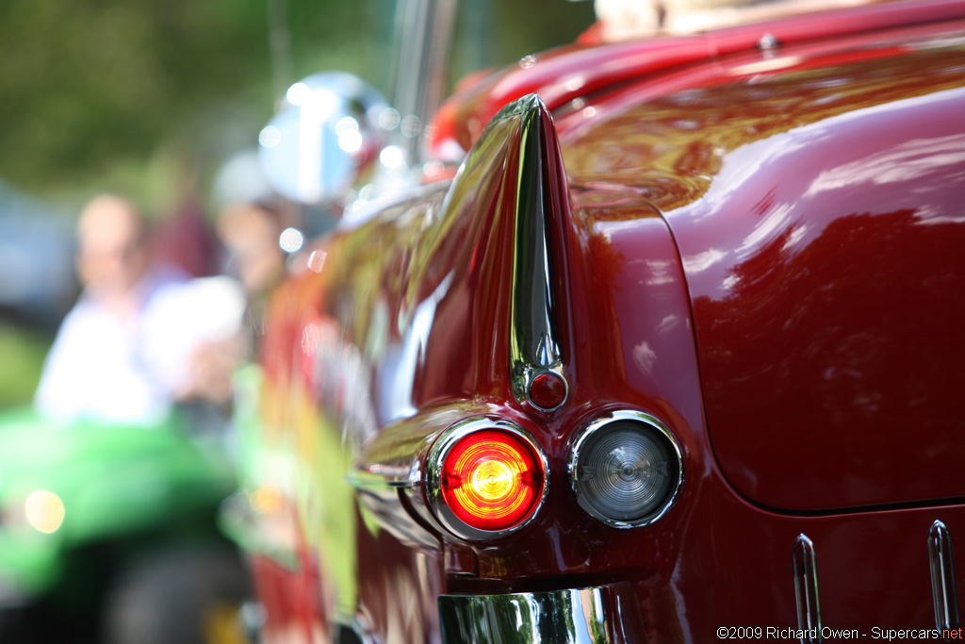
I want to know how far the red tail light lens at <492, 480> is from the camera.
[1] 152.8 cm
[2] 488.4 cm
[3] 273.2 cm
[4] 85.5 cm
[1] 152.8 cm
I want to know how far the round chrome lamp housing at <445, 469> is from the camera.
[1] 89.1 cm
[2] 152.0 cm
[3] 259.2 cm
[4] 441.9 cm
[2] 152.0 cm
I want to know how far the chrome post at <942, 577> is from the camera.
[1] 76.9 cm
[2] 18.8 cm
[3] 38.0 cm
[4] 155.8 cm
[4] 155.8 cm
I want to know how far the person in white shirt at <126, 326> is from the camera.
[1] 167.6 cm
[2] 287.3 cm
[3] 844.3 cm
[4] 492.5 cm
[4] 492.5 cm
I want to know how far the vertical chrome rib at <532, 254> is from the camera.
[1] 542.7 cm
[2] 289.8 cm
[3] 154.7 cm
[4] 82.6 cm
[3] 154.7 cm
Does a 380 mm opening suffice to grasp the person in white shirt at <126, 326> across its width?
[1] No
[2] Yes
[1] No
